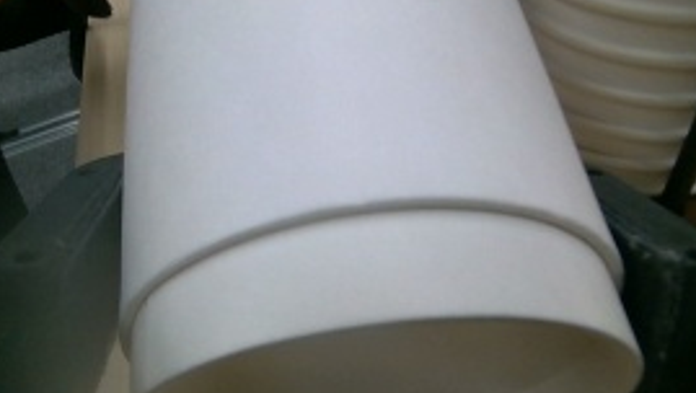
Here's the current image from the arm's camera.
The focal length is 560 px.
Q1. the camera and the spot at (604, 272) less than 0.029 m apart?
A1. nope

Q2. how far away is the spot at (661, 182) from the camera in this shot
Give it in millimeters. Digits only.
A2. 184

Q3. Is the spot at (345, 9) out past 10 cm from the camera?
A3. nope

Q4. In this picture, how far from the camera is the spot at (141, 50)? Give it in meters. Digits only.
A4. 0.073

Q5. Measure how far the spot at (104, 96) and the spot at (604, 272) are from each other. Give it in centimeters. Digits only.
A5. 27.9

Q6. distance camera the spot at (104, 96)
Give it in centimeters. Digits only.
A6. 28.6

